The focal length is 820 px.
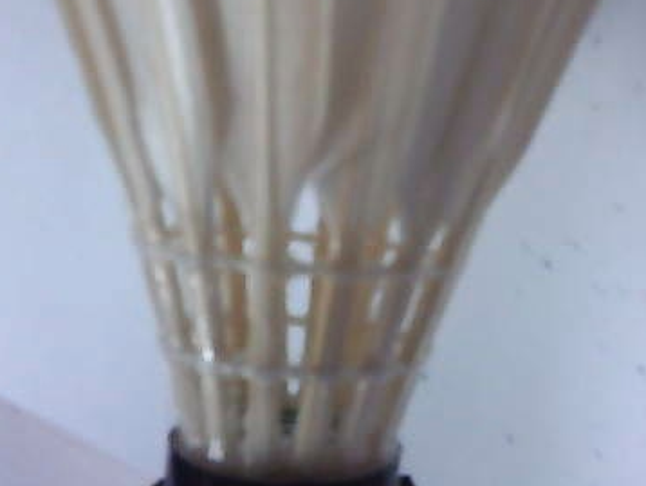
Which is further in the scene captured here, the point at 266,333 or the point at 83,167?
the point at 83,167

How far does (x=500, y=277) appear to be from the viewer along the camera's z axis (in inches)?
6.38

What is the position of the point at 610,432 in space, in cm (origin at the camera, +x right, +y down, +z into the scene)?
(5.9, 3.8, 16.8)

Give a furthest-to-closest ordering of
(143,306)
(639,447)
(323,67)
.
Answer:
(143,306) > (639,447) > (323,67)

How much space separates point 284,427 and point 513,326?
9.4cm

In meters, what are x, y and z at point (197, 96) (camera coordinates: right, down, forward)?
(-0.011, -0.013, 0.074)

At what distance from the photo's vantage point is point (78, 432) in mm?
217

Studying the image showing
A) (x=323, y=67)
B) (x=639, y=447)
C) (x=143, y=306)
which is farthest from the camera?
(x=143, y=306)

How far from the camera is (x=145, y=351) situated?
0.654 ft

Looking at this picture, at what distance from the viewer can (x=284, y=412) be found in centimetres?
8.2

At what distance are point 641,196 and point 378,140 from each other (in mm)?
88

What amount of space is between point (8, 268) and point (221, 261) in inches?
5.51

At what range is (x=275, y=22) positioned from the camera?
7.2 cm

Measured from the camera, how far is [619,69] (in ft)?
0.454

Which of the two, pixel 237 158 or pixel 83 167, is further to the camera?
pixel 83 167

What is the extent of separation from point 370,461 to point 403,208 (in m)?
0.026

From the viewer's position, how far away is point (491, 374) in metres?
0.172

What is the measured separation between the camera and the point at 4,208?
7.68 inches

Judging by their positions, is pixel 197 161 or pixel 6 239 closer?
pixel 197 161

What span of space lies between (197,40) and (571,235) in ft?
0.332

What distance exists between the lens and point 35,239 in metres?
0.196

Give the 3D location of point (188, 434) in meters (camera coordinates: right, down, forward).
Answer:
(-0.013, 0.019, 0.083)

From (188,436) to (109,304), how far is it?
11.9 centimetres
